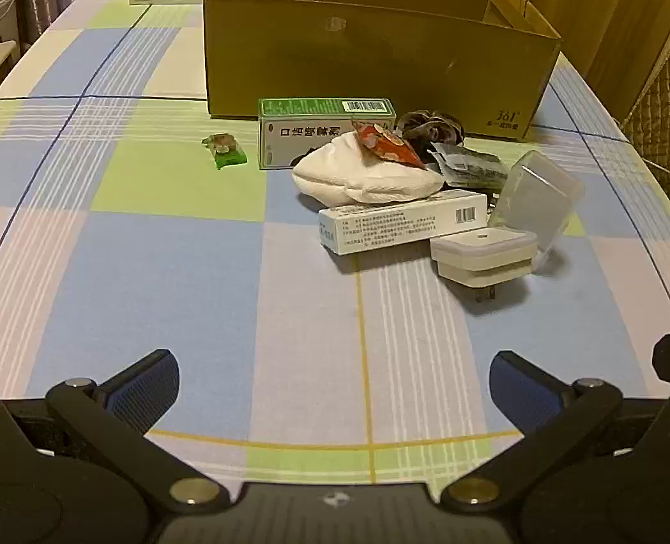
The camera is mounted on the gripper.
Q: Quick one: pixel column 337, row 473 nearer the lens than the green medicine box at column 326, row 133? (yes/no)
A: yes
Q: Looking at this photo, would you say the open cardboard box at column 380, row 57 is nearer to the camera than the white plug adapter at column 482, row 255? (yes/no)
A: no
Q: distance from camera to the small green sweet at column 226, row 149?
A: 40.1 cm
Q: Estimate how far from the lens the long white carton at column 399, row 219 is.
A: 33.7 cm
Q: In this image, which is closer: pixel column 158, row 48 or pixel column 256, row 244?
A: pixel column 256, row 244
